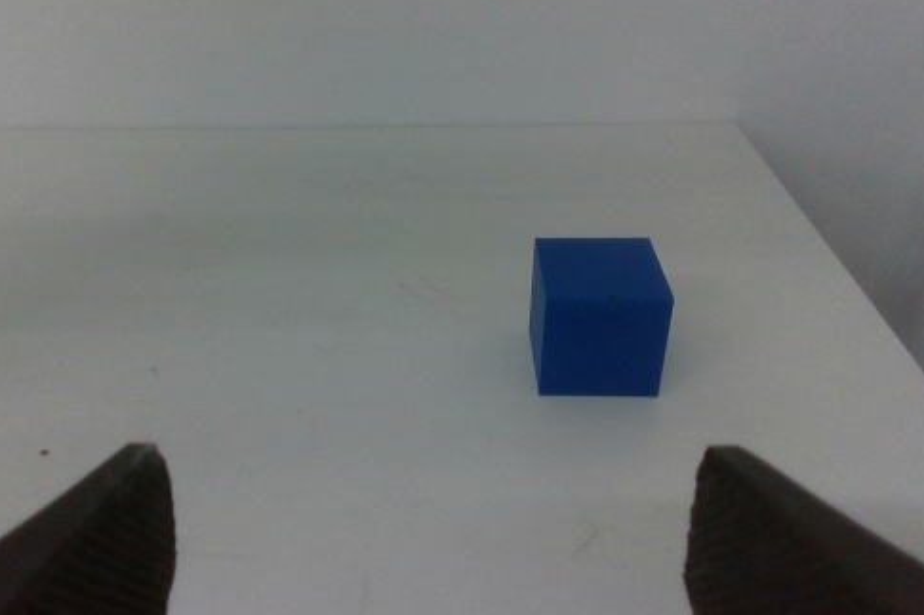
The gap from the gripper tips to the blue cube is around 25 cm.
